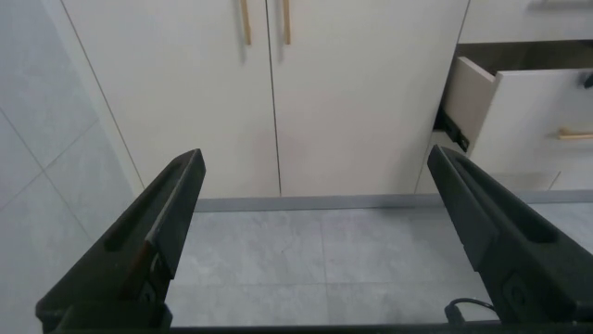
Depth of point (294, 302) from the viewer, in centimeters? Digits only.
78.4
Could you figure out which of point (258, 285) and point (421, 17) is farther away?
point (258, 285)
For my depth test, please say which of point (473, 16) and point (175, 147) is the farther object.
point (175, 147)
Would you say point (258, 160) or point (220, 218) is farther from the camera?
point (220, 218)
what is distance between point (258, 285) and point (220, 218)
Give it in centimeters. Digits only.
29.0
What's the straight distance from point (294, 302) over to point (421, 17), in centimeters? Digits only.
73.6
